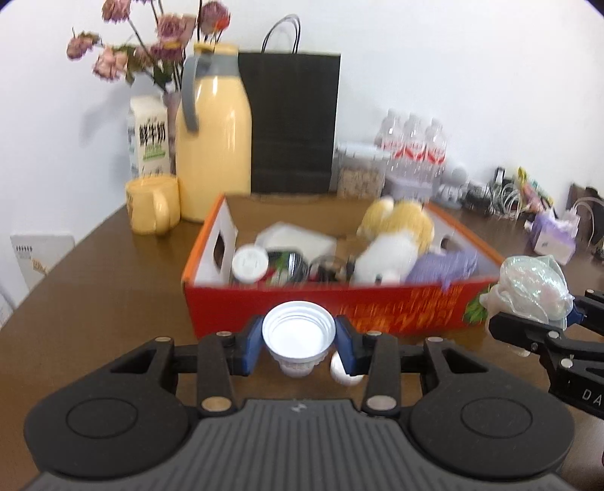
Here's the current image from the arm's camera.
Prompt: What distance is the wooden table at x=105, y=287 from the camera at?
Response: Approx. 288 mm

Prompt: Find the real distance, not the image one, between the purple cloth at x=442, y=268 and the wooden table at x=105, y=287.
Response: Approx. 387 mm

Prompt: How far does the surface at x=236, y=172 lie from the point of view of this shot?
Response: Approx. 465 mm

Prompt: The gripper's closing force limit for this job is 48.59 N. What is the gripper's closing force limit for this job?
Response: The closing force limit is 48.59 N.

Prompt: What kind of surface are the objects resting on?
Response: They are resting on a brown tabletop.

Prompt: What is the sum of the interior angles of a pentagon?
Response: The interior angles of a pentagon add up to 540 degrees.

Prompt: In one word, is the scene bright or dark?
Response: Bright

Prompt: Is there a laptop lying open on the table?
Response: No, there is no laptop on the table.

